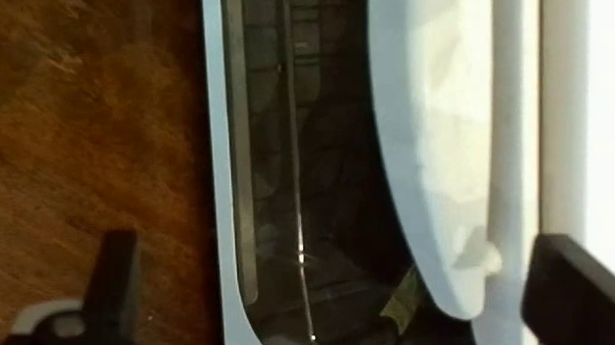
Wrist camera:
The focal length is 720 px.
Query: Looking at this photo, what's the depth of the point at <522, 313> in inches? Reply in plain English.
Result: By my estimate, the point at <522, 313> is 6.8 inches from the camera.
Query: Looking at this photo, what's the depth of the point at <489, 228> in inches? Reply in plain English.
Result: By my estimate, the point at <489, 228> is 7.5 inches from the camera.
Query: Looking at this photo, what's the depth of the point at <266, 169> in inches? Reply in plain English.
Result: By my estimate, the point at <266, 169> is 13.6 inches from the camera.
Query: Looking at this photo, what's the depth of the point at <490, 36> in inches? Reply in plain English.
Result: By my estimate, the point at <490, 36> is 7.1 inches from the camera.
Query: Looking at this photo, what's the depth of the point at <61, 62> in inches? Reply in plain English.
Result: By my estimate, the point at <61, 62> is 12.2 inches from the camera.
